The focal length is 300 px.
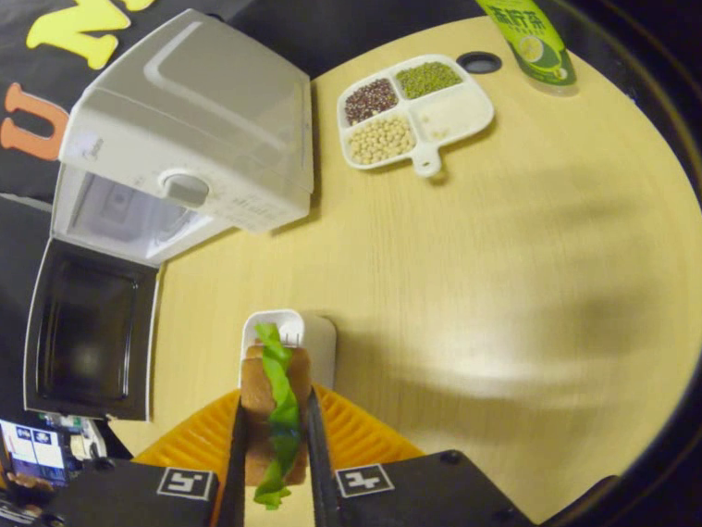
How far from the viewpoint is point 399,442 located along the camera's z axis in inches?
3.42

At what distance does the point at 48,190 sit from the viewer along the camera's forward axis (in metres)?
0.522

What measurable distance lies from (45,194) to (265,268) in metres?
0.898

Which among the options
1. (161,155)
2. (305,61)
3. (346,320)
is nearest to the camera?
(161,155)

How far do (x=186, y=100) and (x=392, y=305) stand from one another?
0.796 ft

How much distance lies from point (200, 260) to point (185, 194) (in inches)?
9.25

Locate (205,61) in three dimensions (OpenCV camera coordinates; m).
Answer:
(-0.119, -0.229, 0.198)

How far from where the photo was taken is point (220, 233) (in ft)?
1.300

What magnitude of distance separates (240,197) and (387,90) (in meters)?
0.210

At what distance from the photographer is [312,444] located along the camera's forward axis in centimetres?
8.8

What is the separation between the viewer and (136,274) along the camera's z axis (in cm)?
45.4

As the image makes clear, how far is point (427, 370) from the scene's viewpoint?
18.9 centimetres

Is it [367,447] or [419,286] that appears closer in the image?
[367,447]

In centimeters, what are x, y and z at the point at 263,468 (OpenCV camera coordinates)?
(-3.0, 10.0, 9.5)

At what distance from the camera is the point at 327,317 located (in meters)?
0.250

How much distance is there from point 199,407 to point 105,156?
1.162 ft

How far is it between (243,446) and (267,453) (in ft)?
0.051

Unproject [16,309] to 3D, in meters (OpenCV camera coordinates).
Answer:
(-1.533, 0.246, 0.680)

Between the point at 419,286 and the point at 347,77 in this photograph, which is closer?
the point at 419,286

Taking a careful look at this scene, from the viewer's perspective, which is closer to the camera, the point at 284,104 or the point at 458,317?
the point at 458,317

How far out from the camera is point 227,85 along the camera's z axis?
21.6 centimetres

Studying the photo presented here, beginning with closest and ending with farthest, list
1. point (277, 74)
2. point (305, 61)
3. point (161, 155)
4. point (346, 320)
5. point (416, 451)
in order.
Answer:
point (416, 451), point (161, 155), point (346, 320), point (277, 74), point (305, 61)

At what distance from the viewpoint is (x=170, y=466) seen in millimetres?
57
